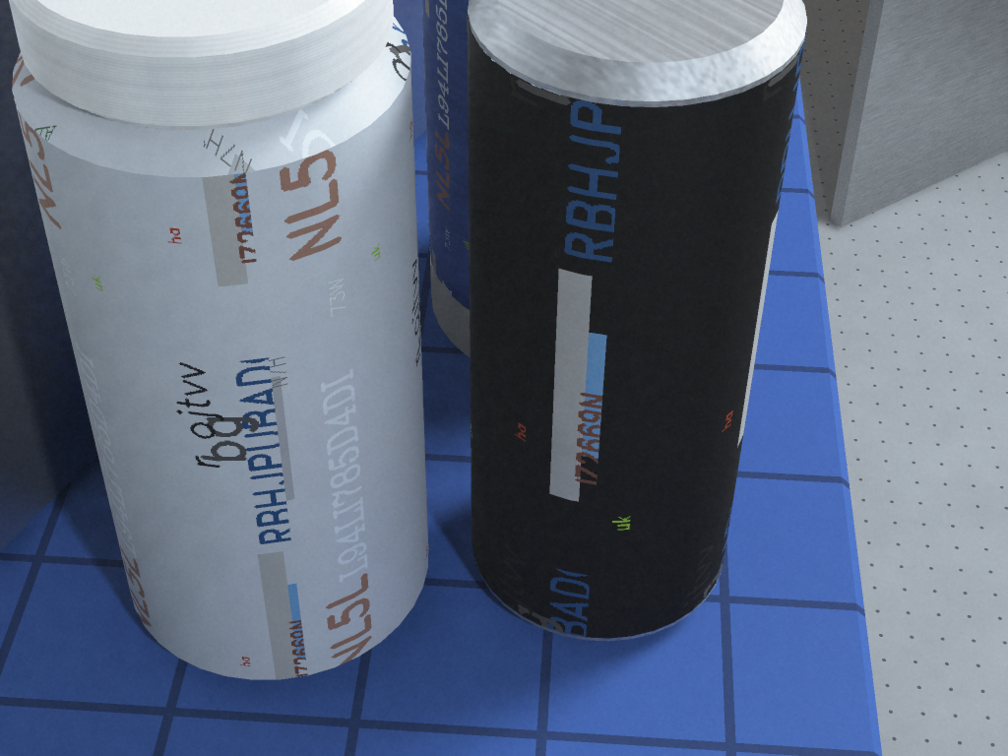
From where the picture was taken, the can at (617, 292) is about 256 mm away.
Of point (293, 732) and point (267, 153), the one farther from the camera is point (293, 732).
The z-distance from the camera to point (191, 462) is 268 mm.
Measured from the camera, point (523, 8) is 243 mm away.
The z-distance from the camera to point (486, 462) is 303 mm.
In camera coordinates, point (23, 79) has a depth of 242 mm.
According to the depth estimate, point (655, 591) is 309 mm from the camera.
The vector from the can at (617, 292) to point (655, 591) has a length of 77 mm.
